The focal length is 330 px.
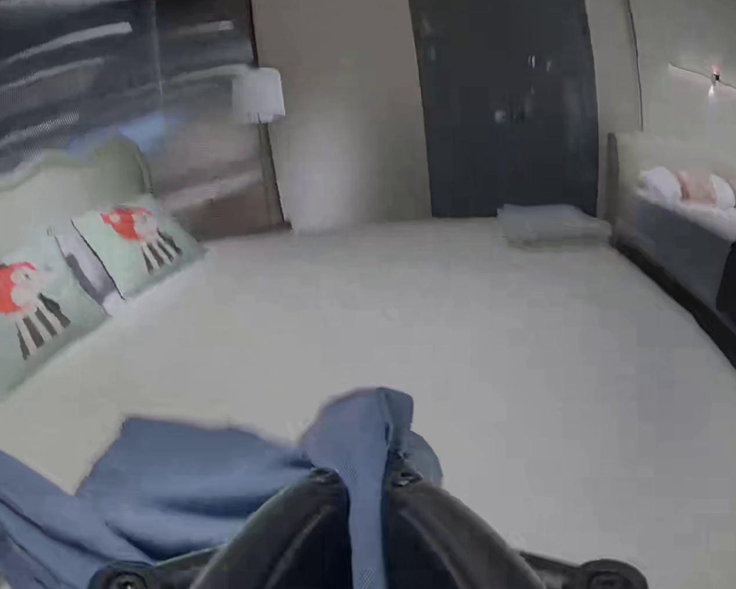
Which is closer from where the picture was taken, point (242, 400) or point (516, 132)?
point (242, 400)

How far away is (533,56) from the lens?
76.55 inches

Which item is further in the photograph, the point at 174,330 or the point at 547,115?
the point at 547,115

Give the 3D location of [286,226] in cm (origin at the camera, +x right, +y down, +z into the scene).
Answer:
(-50.8, -42.9, 199.5)

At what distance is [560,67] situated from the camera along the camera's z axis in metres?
1.915

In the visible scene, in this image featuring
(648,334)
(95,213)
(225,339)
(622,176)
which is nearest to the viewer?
(648,334)

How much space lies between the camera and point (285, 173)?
110.98 inches

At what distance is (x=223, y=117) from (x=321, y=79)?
2.926 ft

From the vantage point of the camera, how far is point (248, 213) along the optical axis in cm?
243.1

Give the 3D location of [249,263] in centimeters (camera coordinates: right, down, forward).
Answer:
(-38.5, -10.2, 102.8)

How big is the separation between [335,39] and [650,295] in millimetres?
2862

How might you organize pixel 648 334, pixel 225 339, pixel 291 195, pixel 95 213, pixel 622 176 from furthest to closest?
pixel 291 195
pixel 622 176
pixel 95 213
pixel 225 339
pixel 648 334

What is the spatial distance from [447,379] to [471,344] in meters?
0.090

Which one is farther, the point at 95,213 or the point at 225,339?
the point at 95,213

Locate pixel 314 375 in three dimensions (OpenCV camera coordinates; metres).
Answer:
(-0.076, 0.114, 0.455)

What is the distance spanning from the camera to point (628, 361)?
1.221 feet

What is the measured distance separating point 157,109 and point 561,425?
227.1 centimetres

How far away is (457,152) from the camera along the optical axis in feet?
8.041

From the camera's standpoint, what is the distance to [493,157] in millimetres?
2398

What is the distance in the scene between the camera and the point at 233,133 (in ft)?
7.318

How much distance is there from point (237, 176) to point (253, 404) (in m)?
2.311

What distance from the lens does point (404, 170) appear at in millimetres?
2612

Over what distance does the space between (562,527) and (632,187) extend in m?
2.728
